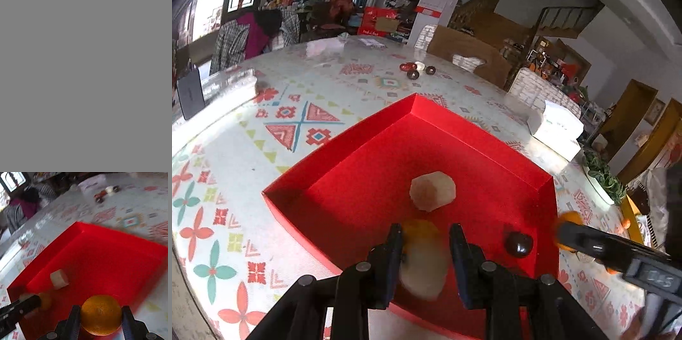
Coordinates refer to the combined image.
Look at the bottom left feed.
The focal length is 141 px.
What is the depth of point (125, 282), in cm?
21.0
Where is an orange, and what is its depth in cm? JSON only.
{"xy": [101, 314], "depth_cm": 10.4}
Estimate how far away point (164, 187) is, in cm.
37.7
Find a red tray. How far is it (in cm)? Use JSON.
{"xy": [147, 251], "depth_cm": 21.8}
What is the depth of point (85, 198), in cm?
52.3
